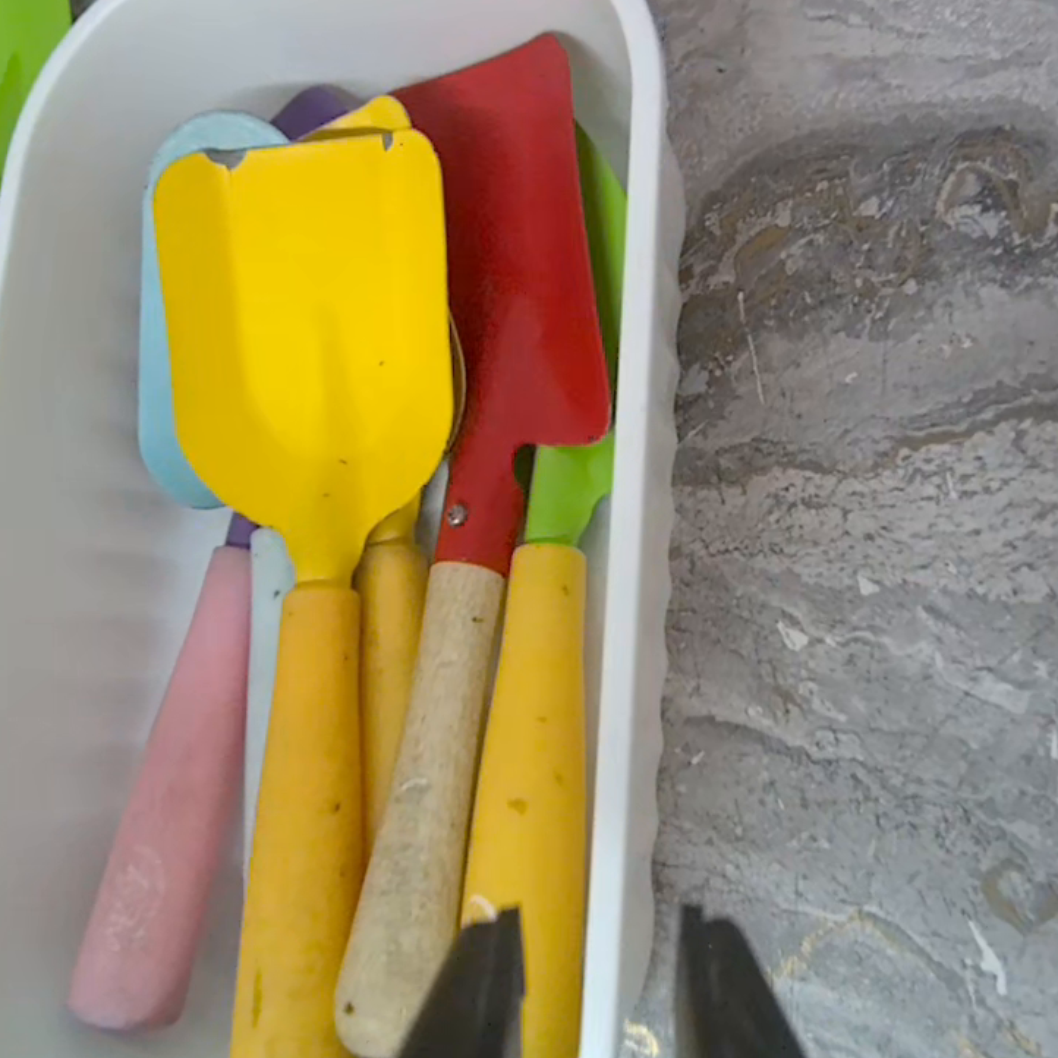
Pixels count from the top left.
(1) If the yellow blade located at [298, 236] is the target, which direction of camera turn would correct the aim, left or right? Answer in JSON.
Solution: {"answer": "left"}
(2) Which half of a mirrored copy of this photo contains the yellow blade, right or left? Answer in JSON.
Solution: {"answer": "right"}
